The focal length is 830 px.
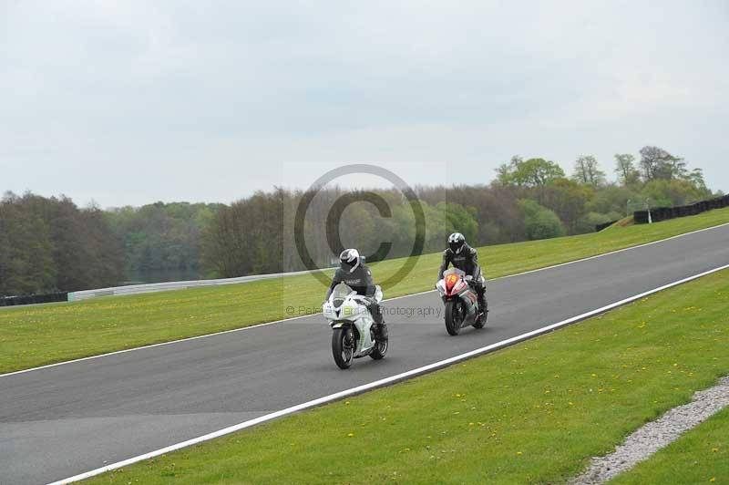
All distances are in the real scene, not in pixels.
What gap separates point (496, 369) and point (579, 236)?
3891 centimetres

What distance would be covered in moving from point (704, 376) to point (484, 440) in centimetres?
413

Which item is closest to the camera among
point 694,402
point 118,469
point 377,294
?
point 118,469

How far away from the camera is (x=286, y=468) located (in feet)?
25.3

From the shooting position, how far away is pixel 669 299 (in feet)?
63.6

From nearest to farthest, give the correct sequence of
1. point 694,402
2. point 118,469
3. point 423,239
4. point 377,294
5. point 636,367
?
point 118,469 → point 694,402 → point 636,367 → point 377,294 → point 423,239

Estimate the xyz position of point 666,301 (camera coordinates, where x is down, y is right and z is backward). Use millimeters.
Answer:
(1350, 6936, -19125)

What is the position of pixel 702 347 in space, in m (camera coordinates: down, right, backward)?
(1.65, 5.30, -13.07)

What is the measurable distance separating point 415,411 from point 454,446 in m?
1.79

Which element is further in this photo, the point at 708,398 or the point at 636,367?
the point at 636,367

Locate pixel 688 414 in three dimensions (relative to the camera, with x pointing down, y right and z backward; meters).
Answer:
(1.88, 3.55, -9.12)

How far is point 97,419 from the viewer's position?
10.7m

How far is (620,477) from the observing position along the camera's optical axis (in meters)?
6.97

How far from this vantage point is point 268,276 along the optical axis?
47469 millimetres

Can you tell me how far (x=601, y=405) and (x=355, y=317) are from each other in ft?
16.3

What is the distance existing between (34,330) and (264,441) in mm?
18096

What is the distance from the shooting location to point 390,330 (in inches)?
731

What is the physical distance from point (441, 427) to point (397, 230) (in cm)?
4565

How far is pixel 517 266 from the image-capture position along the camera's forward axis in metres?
34.6

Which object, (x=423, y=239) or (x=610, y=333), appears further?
(x=423, y=239)

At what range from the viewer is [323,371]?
1362 cm

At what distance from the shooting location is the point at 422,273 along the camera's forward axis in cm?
3769

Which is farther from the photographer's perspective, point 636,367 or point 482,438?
point 636,367
